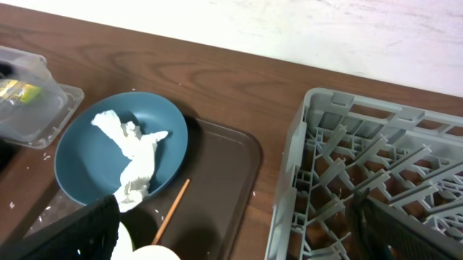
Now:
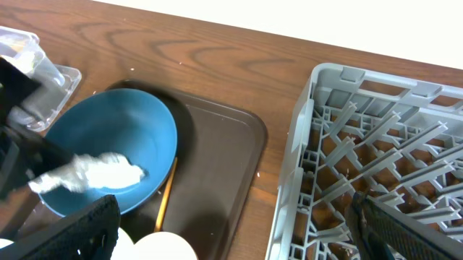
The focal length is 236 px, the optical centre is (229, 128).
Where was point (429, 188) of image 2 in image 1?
[418, 208]
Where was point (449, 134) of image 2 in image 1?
[435, 156]
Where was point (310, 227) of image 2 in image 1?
[305, 247]
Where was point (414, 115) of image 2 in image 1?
[402, 137]
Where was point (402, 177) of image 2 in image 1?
[392, 197]
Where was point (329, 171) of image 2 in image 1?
[322, 191]
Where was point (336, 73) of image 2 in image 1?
[327, 97]
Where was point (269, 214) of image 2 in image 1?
[264, 234]
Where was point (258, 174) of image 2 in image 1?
[254, 193]
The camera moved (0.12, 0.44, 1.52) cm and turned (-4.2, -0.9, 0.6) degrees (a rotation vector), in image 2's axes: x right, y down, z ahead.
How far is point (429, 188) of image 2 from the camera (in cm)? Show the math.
Match in image 1: (418, 208)
Lens distortion: small
Corrected for the turn = (418, 208) rotated by (4.2, 0.9, -0.6) degrees = (421, 188)
Disparity in x = 421 - 429 = -8 px, too small to triangulate
Depth by eye ≈ 32.8 cm
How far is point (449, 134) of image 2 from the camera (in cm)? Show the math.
Match in image 1: (435, 156)
Lens distortion: small
Corrected for the turn = (435, 156) rotated by (4.2, 0.9, -0.6) degrees = (441, 137)
Disparity in x = 441 - 449 = -8 px, too small to triangulate
Depth by eye ≈ 35.4 cm
